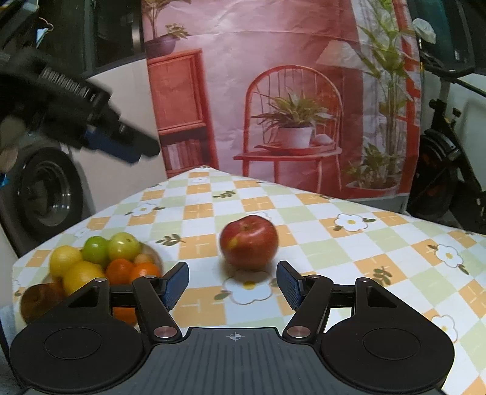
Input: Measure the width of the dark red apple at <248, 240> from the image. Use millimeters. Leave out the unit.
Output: 64
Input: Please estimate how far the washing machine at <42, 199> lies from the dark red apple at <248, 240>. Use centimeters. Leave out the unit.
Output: 126.0
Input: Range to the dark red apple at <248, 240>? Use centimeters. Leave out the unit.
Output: 23.5
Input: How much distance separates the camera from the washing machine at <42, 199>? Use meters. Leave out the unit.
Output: 0.914
